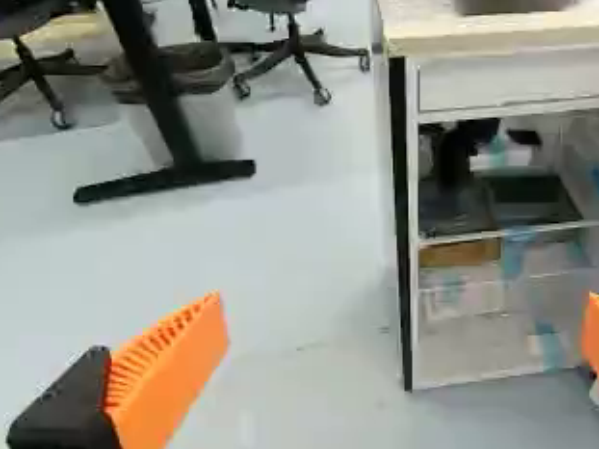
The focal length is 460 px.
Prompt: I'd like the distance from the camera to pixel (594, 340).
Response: 6.2 inches

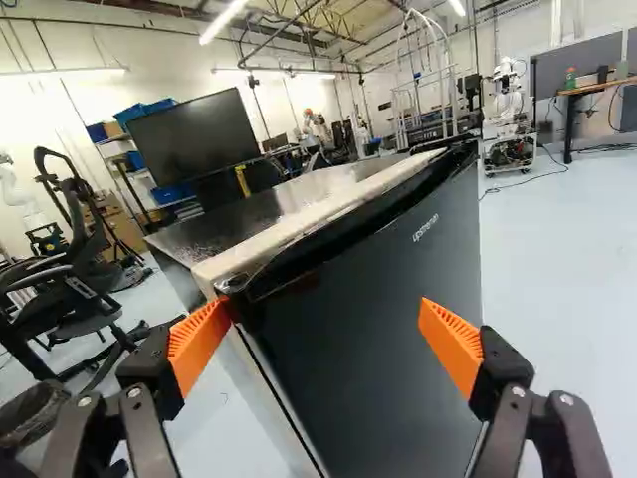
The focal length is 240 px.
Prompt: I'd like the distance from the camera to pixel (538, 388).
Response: 29.5 inches

